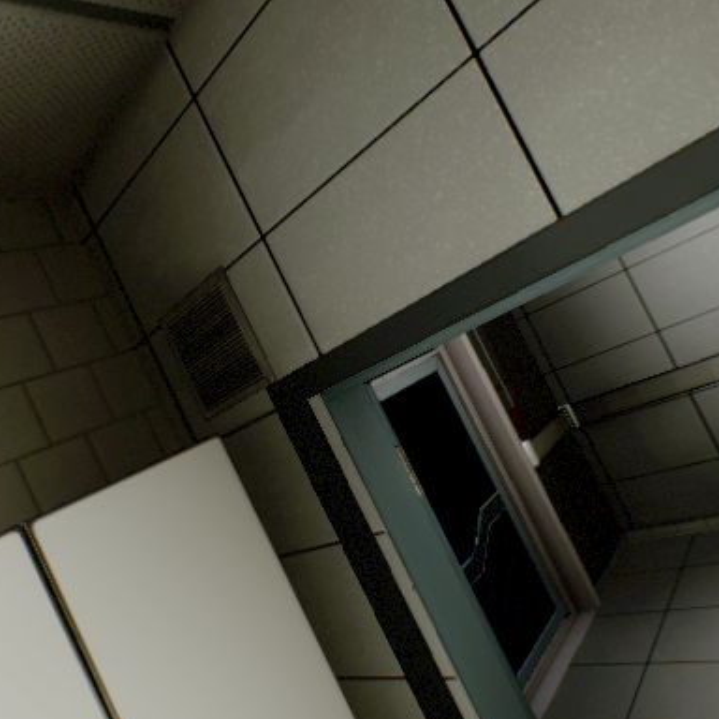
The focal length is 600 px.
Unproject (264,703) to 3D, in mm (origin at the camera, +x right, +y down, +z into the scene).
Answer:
(-260, 938, 1634)

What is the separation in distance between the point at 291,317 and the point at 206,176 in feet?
1.76

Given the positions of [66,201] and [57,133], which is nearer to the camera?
[57,133]

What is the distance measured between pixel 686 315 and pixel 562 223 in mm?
3346

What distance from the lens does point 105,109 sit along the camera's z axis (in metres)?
2.03

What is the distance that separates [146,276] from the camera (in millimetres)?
2245

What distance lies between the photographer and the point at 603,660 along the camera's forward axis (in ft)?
11.5

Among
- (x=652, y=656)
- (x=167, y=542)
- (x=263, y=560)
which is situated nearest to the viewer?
(x=167, y=542)

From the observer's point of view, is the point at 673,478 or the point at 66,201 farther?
the point at 673,478

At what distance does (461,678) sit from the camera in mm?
1841

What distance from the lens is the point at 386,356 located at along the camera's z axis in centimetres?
165

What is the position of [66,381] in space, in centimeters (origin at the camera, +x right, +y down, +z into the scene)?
(-109, 8, 220)

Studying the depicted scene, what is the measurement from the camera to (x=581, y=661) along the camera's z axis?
11.8 feet

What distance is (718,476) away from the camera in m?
4.26

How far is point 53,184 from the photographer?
90.9 inches

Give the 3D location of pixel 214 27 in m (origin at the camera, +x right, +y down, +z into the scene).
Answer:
(-0.42, -0.96, 1.72)

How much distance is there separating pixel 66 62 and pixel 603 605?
425cm

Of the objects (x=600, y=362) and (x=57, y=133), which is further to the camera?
(x=600, y=362)

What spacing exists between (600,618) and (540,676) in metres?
0.61

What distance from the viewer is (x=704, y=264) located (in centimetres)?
397

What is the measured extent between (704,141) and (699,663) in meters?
3.04

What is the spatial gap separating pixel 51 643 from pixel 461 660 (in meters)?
1.18

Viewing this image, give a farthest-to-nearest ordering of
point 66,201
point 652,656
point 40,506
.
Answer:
point 652,656 > point 66,201 > point 40,506
